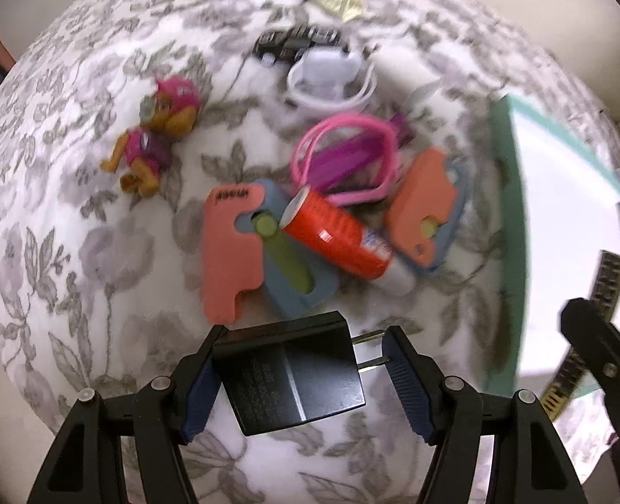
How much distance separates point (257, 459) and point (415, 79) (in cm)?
26.0

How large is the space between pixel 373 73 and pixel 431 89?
0.159 ft

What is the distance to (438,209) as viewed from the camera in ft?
0.446

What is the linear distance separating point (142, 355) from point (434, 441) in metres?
0.155

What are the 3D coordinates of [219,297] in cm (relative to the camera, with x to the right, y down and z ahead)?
(-4.3, 2.1, 12.2)

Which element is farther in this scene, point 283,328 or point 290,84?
point 290,84

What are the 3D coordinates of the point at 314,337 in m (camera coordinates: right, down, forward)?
(0.002, 0.032, 0.098)

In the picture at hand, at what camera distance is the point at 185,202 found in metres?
0.148

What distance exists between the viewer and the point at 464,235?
0.156 metres

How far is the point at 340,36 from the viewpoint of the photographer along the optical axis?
0.150 m

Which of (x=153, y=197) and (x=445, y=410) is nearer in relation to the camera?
(x=445, y=410)

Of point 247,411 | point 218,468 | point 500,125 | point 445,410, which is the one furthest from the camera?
point 500,125

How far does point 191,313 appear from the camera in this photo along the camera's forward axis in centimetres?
13.8

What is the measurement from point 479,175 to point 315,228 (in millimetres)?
140

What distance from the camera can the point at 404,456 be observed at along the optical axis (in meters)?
0.128

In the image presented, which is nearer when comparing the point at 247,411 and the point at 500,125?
the point at 247,411

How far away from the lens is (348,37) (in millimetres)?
180

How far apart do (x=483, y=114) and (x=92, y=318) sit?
33.5 cm

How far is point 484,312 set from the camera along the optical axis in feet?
0.485

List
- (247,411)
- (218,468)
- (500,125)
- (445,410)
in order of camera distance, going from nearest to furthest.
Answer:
(445,410), (247,411), (218,468), (500,125)

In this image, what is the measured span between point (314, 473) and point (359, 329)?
9.6 centimetres

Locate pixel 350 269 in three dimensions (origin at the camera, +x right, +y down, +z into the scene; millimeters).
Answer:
(19, 8, 124)

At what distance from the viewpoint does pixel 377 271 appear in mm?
126
